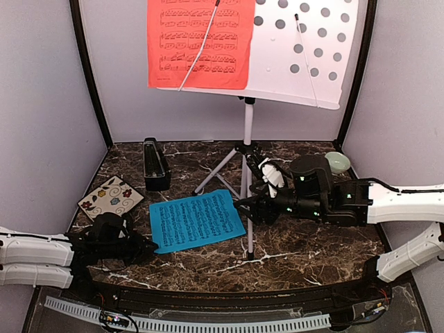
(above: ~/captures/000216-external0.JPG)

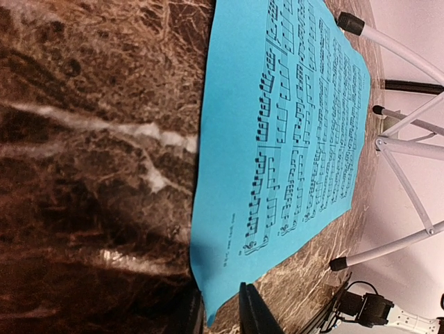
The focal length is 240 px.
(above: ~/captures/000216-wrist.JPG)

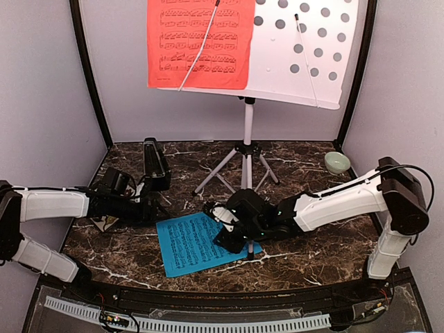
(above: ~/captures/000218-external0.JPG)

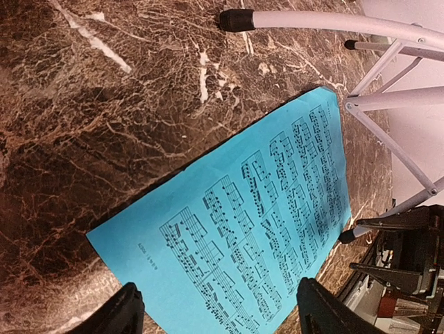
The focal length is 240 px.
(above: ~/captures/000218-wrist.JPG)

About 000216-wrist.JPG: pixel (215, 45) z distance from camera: 3.2 inches
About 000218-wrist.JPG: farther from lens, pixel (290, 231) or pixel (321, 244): pixel (321, 244)
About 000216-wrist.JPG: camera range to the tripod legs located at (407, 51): 6.4 inches
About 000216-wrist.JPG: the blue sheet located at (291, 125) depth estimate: 5.2 inches
